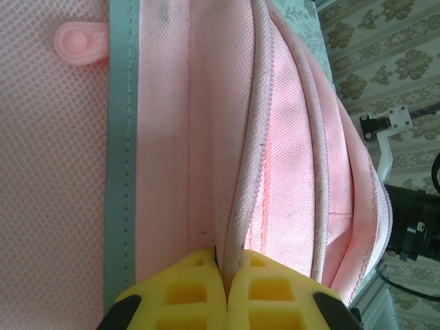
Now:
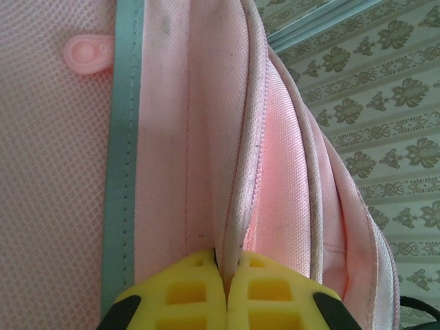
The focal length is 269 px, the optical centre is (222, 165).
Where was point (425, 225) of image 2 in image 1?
out of view
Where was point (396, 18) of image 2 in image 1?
out of view
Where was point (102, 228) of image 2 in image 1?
moved
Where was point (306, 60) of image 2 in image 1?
[361, 11]
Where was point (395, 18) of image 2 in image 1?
out of view
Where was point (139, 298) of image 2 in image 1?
on the gripper
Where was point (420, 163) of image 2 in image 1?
out of view
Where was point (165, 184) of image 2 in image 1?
moved
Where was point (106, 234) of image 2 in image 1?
moved
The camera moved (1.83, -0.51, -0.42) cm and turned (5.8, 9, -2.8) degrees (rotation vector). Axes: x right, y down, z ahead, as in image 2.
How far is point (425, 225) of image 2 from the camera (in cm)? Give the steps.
In image 1: out of view, so can't triangulate
Depth ≈ 57.8 cm
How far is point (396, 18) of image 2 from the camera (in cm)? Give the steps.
In image 1: out of view, so can't triangulate
Depth ≈ 60.4 cm
